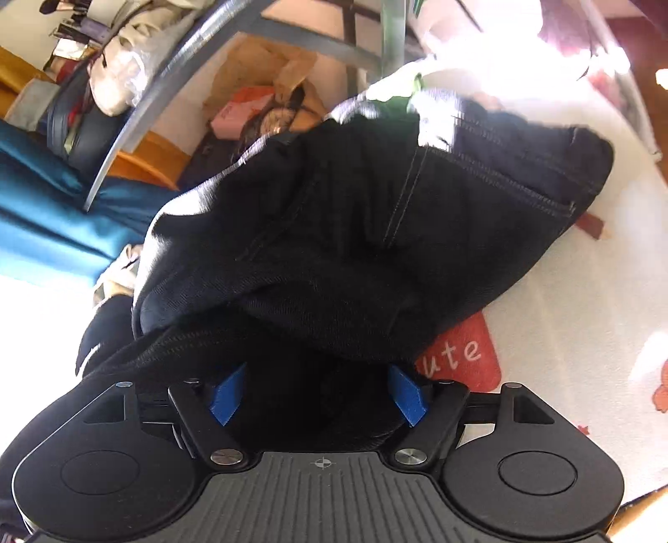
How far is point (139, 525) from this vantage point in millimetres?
33

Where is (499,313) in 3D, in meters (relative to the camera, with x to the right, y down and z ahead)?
(0.142, 0.017, 0.217)

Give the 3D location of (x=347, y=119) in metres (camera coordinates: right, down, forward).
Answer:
(0.026, -0.157, 0.254)

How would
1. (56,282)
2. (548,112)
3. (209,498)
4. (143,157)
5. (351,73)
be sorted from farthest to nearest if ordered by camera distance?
1. (351,73)
2. (143,157)
3. (56,282)
4. (548,112)
5. (209,498)

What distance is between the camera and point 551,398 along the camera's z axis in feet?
0.576

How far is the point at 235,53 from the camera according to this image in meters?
0.668

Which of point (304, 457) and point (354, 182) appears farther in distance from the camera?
point (354, 182)

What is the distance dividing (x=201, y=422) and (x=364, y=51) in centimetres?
49.6

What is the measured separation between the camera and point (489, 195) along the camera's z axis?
18.8cm

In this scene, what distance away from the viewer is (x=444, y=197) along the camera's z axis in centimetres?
21.3

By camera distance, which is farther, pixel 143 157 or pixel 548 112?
pixel 143 157

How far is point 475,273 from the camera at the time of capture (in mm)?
211

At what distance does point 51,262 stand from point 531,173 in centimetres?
76.2

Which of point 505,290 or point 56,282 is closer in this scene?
point 505,290

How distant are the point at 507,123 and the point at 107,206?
0.683 meters

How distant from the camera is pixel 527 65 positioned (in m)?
0.223

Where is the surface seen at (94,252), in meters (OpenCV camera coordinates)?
(-0.475, -0.082, 0.533)

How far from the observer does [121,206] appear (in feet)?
1.810

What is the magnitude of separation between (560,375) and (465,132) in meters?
0.192

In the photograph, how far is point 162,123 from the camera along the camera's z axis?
27.81 inches

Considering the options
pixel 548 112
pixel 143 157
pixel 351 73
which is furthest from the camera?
pixel 351 73

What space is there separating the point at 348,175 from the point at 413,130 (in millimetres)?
66
